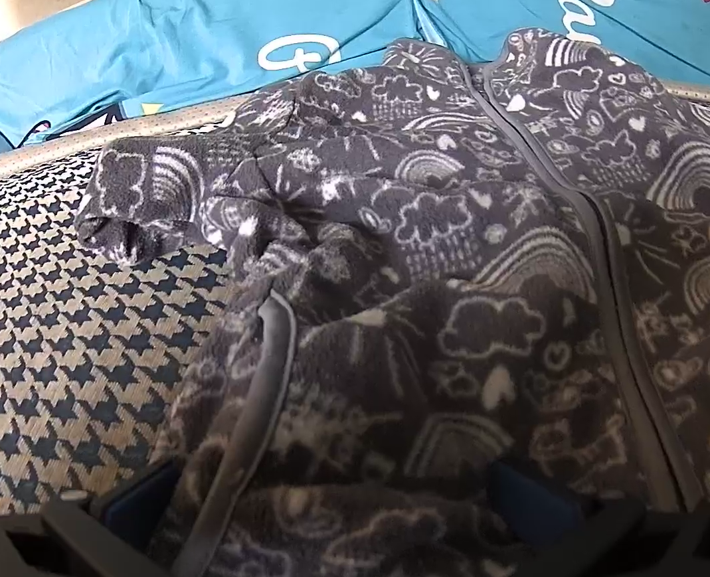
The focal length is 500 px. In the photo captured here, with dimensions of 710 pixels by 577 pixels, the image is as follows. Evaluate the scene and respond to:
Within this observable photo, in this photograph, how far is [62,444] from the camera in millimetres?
171

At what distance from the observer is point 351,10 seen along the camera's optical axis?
420 mm

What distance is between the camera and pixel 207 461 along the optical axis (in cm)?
12.0

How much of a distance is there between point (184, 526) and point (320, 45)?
1.431 feet

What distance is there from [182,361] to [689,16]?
58.0 centimetres

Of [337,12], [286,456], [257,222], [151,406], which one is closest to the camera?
[286,456]

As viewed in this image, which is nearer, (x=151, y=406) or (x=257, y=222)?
(x=151, y=406)

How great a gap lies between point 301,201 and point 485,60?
297mm

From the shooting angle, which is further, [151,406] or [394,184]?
[394,184]

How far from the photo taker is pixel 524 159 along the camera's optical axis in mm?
274

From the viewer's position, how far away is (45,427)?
0.178 meters

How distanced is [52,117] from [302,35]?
0.950 ft

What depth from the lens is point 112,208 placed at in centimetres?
22.9

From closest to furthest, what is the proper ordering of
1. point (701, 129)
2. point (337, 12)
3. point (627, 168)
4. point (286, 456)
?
point (286, 456), point (627, 168), point (701, 129), point (337, 12)

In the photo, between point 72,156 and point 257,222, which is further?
point 72,156

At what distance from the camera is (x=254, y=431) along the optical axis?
12.1cm

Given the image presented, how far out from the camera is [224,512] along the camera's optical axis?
4.21 inches

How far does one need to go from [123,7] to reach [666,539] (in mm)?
576

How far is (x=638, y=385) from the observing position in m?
0.143

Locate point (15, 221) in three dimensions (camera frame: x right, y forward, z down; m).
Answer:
(-0.284, 0.344, -0.066)

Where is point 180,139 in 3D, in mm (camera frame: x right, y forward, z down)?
(-94, 253, -84)

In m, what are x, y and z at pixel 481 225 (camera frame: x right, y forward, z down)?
(0.054, 0.207, -0.028)
